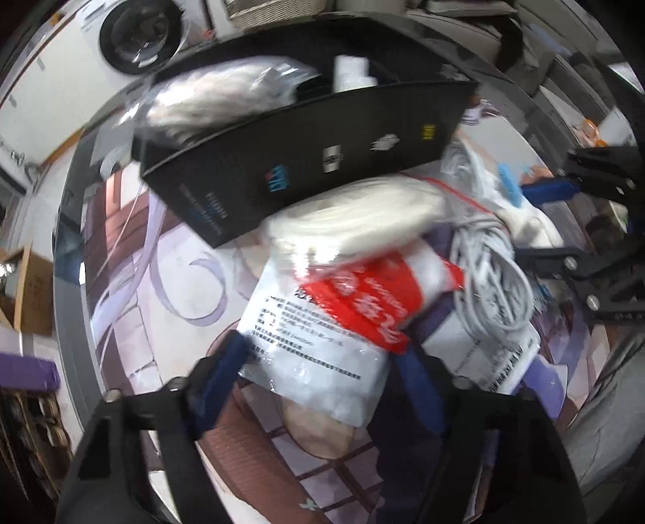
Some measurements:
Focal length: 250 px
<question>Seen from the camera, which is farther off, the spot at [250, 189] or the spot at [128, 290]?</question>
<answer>The spot at [128, 290]</answer>
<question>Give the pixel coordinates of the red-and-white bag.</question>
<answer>[375, 298]</answer>
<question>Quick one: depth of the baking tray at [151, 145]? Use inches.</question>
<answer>No baking tray in view, so I can't say.</answer>
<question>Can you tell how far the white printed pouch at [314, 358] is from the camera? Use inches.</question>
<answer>4.5 in</answer>
